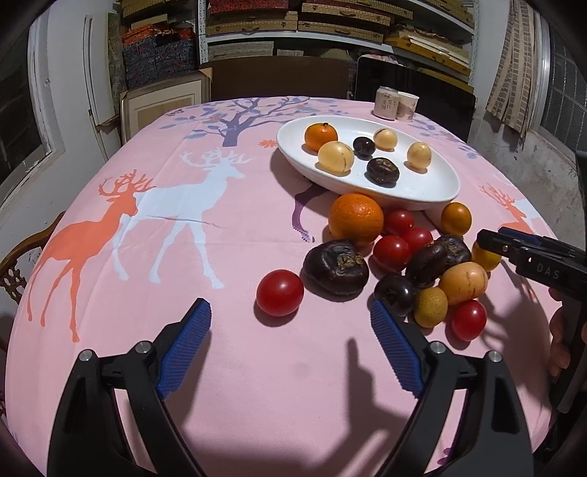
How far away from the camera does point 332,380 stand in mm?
115

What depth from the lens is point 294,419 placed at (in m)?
0.097

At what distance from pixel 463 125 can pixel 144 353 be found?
1.986m

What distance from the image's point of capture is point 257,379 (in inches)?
4.47

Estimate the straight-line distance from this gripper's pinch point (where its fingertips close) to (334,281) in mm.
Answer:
35

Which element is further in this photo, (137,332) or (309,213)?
(309,213)

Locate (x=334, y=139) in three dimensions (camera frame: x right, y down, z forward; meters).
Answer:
(0.060, -0.138, 0.278)

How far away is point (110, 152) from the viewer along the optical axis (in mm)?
1058

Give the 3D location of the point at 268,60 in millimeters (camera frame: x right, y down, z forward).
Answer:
(-126, -1059, 1003)

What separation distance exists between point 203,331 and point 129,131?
1.602 m

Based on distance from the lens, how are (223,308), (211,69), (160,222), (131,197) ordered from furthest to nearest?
(211,69)
(131,197)
(160,222)
(223,308)

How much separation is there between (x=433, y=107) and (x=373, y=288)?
1.607 metres

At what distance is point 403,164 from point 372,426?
1.087 ft

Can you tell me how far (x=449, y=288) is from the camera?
131mm

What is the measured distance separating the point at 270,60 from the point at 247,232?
132.8 cm

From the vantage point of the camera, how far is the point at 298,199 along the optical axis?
23.3 cm

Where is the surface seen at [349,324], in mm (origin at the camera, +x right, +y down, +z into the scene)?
(40, 55, 141)

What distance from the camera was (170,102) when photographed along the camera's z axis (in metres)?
1.037

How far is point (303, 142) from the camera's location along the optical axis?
309 mm

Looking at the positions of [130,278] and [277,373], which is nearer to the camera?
[277,373]

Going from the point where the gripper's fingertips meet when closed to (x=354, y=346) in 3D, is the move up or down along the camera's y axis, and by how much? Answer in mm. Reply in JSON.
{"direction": "down", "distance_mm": 33}

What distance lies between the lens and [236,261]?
173mm

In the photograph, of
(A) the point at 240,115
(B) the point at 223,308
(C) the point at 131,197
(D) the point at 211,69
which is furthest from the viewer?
(D) the point at 211,69

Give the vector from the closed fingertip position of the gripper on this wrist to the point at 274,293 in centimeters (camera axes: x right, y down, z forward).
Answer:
(-0.9, -0.4, 0.0)

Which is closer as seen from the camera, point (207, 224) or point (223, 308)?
point (223, 308)

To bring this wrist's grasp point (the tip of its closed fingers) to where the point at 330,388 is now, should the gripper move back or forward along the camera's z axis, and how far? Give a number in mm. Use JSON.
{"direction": "back", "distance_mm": 19}

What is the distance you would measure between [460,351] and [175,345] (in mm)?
185
